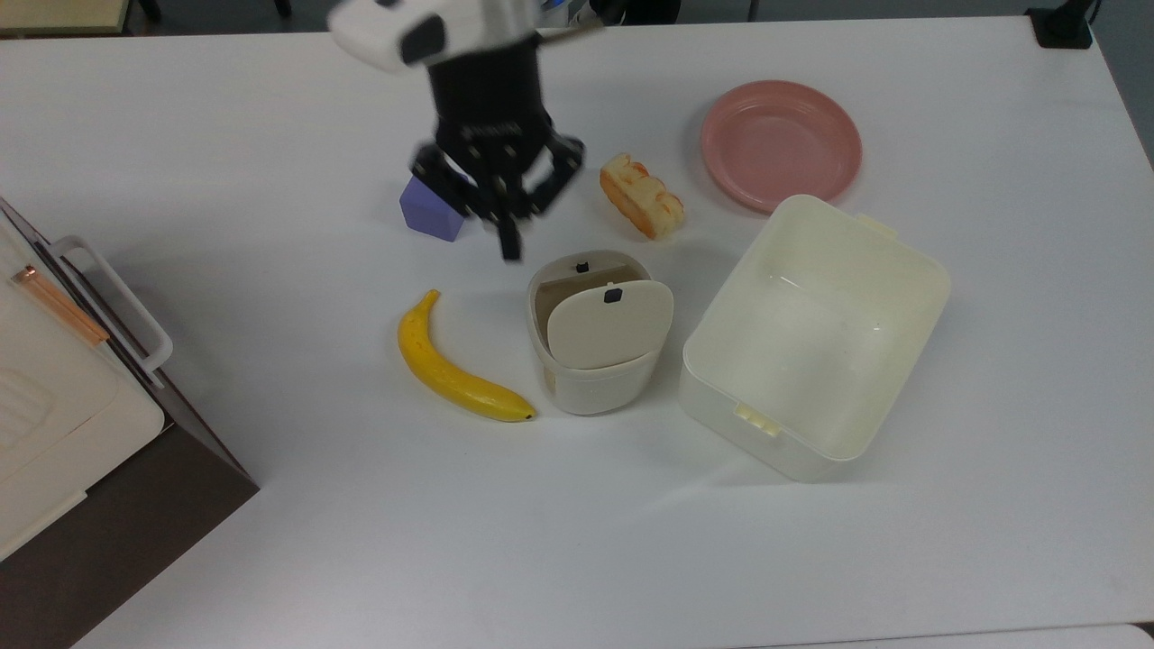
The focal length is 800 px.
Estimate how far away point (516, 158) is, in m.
0.56
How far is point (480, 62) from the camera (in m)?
0.50
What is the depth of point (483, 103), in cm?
51.4
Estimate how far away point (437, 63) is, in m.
0.51
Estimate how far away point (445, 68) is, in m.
0.51
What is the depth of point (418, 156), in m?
0.58
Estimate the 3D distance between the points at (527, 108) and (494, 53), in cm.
4.0
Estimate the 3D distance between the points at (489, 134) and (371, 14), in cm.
11.9
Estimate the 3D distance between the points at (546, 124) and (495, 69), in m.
0.06
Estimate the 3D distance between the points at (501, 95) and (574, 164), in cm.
7.7
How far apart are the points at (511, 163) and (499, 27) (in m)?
0.10
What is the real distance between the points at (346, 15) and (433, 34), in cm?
5.7
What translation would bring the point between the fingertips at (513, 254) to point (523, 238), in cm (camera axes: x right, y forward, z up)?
0.9, -1.9, 1.1
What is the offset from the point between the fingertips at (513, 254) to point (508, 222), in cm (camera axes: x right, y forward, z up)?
-0.2, -2.9, 2.2
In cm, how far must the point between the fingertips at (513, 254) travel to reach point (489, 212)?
5.0
